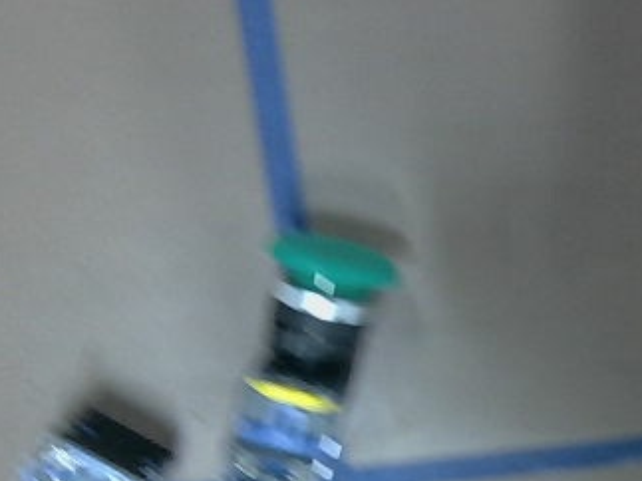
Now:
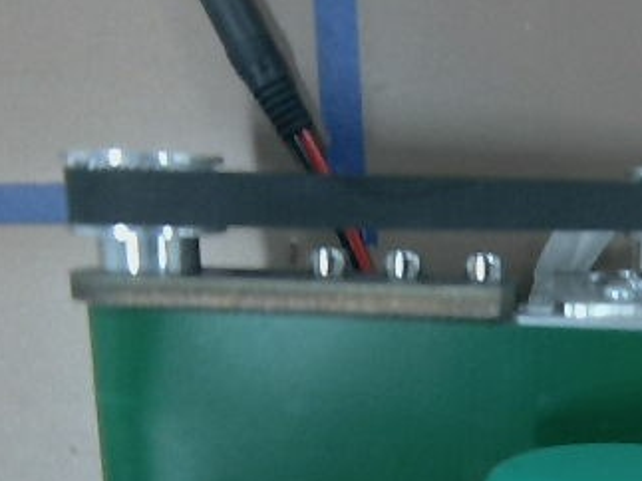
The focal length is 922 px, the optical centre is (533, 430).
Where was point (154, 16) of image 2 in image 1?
out of view
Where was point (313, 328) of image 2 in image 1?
out of view
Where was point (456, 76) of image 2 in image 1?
out of view
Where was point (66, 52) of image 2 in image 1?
out of view
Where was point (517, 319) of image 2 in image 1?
out of view
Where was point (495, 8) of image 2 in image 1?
out of view
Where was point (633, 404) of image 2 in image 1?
out of view
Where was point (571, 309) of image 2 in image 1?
out of view
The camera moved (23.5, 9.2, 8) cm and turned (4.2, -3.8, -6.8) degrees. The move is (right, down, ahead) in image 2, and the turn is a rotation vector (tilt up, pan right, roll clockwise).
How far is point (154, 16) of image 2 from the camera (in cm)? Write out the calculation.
In image 1: out of view, so can't triangulate
Estimated depth ≈ 21.8 cm
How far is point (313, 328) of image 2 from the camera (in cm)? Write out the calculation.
In image 1: out of view, so can't triangulate
Estimated depth ≈ 16.5 cm
